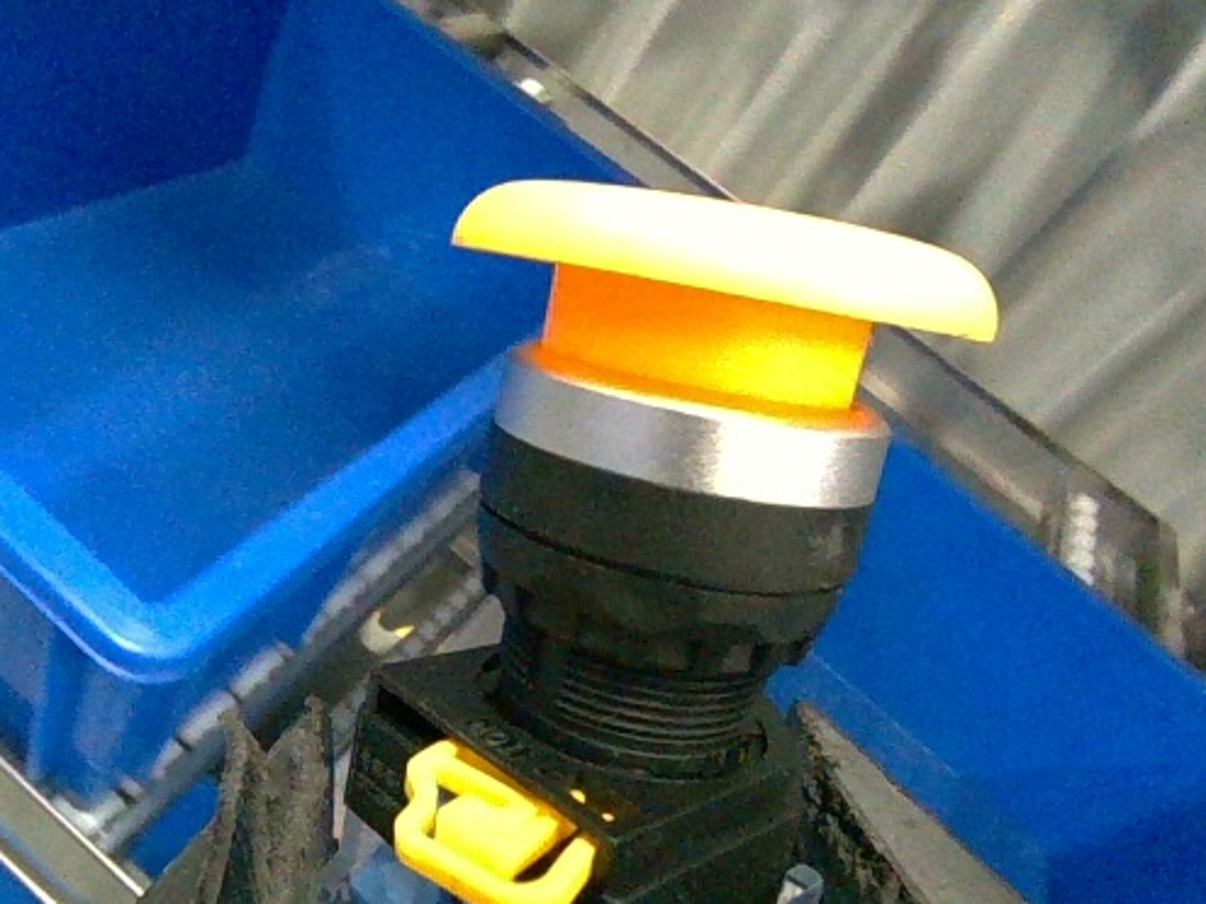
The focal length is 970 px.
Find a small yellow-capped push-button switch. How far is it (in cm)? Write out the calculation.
Location: (688, 298)
Endpoints: (704, 403), (738, 203)
Size in the image = sqrt((738 - 704)**2 + (403 - 203)**2) = 203 px
Real size ~ 1.4 cm
Distance = focal length * real size / size in the image = 970 * 1.4 / 203 = 6.7 cm
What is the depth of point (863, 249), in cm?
6.4
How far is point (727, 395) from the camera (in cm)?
6.9
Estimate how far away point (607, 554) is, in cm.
6.9
